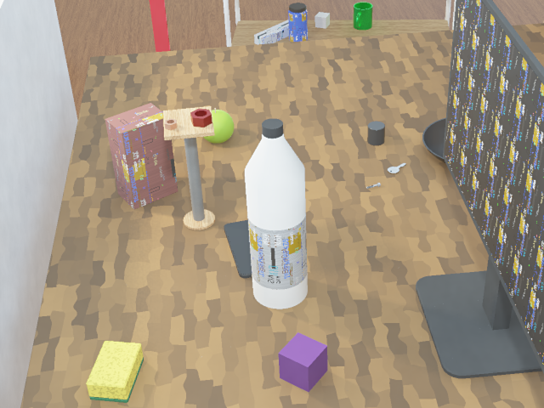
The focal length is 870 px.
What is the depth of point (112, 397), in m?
1.22
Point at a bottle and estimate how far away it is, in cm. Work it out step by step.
Pixel: (276, 220)
Endpoints: (247, 214), (305, 212)
Span in the image = √((305 - 247)² + (214 - 212)²) = 58 px
Real span ≈ 8.6 cm
Depth = focal length · real span / span in the image = 870 · 8.6 / 58 = 129.0 cm
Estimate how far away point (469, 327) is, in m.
1.31
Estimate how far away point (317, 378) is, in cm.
124.0
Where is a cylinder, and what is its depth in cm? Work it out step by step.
Pixel: (376, 133)
Endpoints: (376, 121), (376, 145)
Span in the image = 145 - 121 = 24 px
Real span ≈ 4.8 cm
Depth = focal length · real span / span in the image = 870 · 4.8 / 24 = 174.0 cm
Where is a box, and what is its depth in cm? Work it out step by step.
Pixel: (141, 155)
Endpoints: (134, 109), (151, 202)
Span in the image = √((151 - 134)² + (202 - 109)²) = 95 px
Real span ≈ 17.6 cm
Depth = focal length · real span / span in the image = 870 · 17.6 / 95 = 161.2 cm
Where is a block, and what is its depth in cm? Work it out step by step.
Pixel: (303, 361)
Endpoints: (292, 383), (313, 340)
Span in the image = √((313 - 292)² + (383 - 340)²) = 48 px
Real span ≈ 6.7 cm
Depth = focal length · real span / span in the image = 870 · 6.7 / 48 = 121.4 cm
